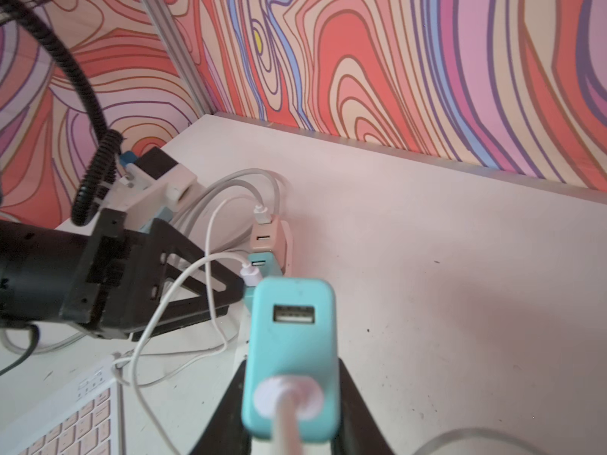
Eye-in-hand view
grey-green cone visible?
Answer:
No.
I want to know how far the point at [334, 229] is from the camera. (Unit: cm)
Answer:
Approx. 31.1 centimetres.
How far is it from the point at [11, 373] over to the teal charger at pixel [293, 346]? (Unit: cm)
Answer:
Approx. 44.1 centimetres.
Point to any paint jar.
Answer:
Not in the image.
